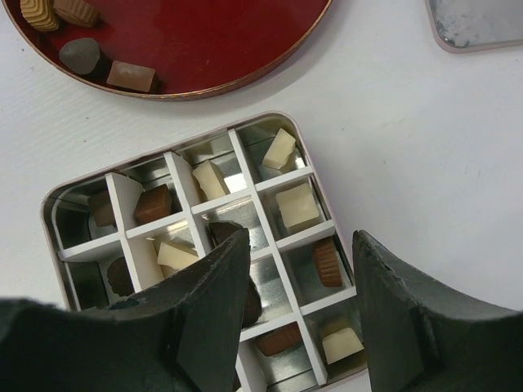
**Question:** Estimate how far the divided tin box near column 47, row 214 sits to the left or right of the gripper tips.
**Answer:** Left by 16.7 centimeters.

**Question:** how far do the fingers have to go forward to get to the divided tin box near column 47, row 214
**Answer:** Approximately 5.5 centimeters.

